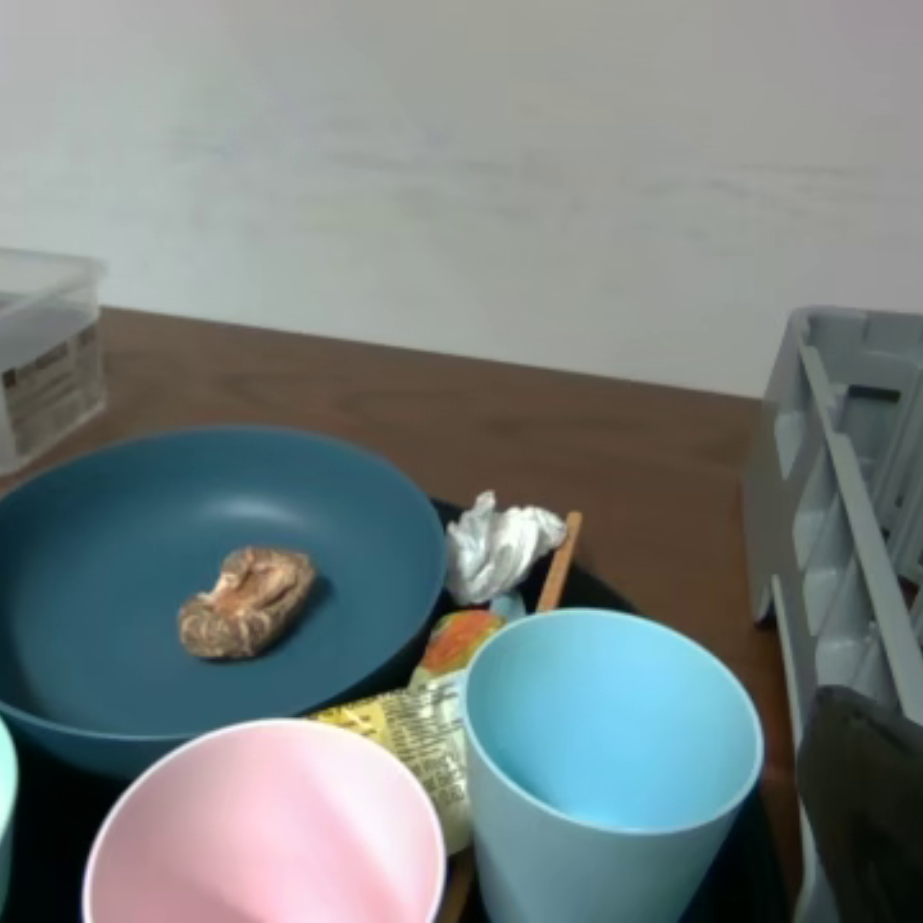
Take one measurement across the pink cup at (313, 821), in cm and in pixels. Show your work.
True size ~ 7.8 cm
Endpoints: (106, 821), (437, 821)
Size in the image = 437 - 106 = 331 px
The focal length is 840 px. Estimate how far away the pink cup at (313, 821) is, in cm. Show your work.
Distance from the camera = focal length * true size / size in the image = 840 * 7.8 / 331 = 19.8 cm
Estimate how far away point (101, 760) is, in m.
0.256
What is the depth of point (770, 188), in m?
0.519
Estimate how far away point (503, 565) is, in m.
0.335
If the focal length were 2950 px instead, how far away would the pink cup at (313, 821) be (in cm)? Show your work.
Distance from the camera = focal length * true size / size in the image = 2950 * 7.8 / 331 = 69.5 cm
